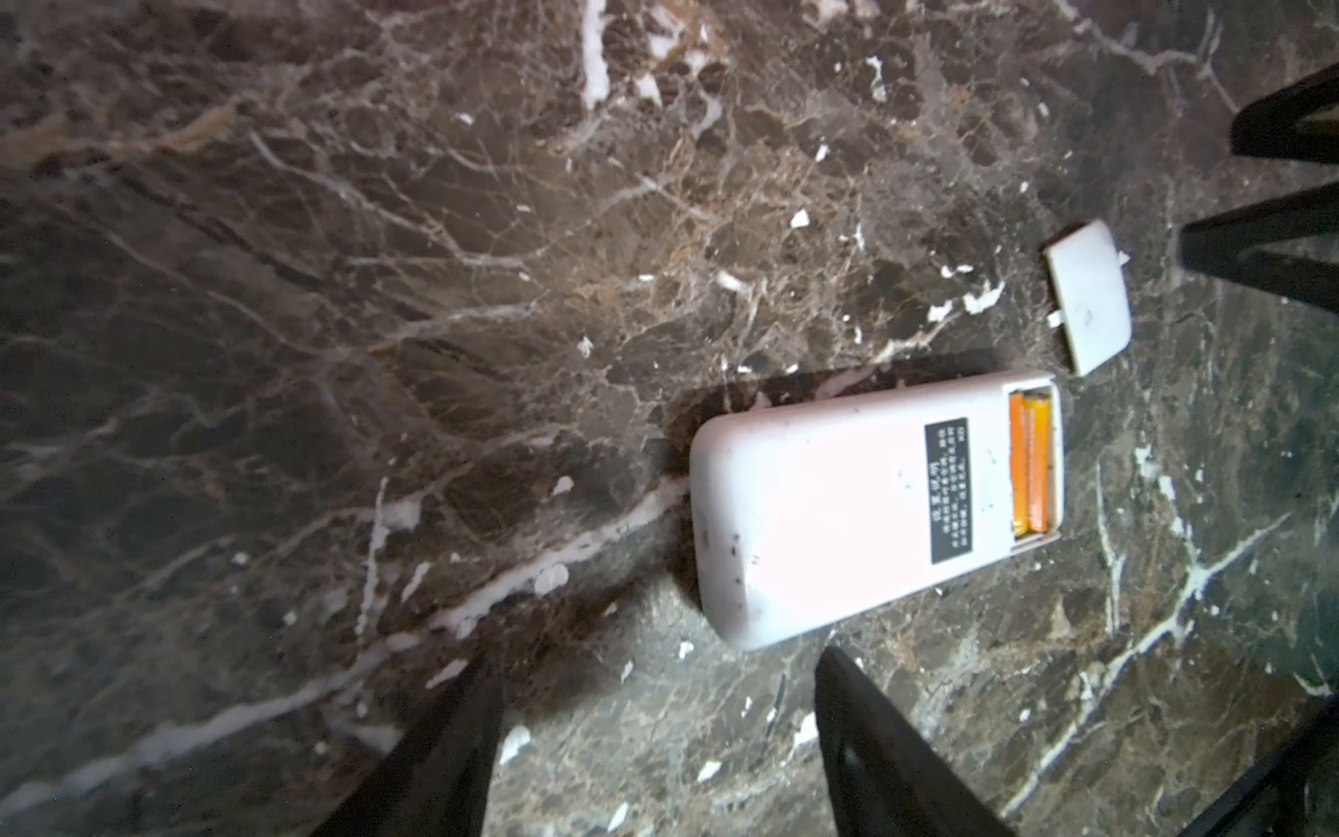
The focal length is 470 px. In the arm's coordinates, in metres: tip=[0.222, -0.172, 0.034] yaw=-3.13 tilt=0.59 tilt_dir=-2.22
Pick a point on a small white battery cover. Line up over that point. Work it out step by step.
Small white battery cover: pixel (1085, 274)
Going straight down, the gripper lands at: (612, 621)
Offset right in the picture ≈ 0.181 m
Offset up in the picture ≈ 0.095 m
Picture right, in the arm's axes = (cos(yaw), sin(yaw)) = (cos(-3.13), sin(-3.13)) = (-1.000, -0.012)
Picture up, in the arm's axes = (-sin(yaw), cos(yaw)) = (0.012, -1.000)
Move = offset right × picture right + offset up × picture up = 0.181 × (-1.000, -0.012) + 0.095 × (0.012, -1.000) = (-0.180, -0.097) m
New position = tip + move = (0.222, -0.172) + (-0.180, -0.097) = (0.042, -0.269) m
Length of the move = √((-0.180)² + (-0.097)²) = 0.204 m
Lined up already (within 0.02 m)? 0.204 ≥ 0.02, so no
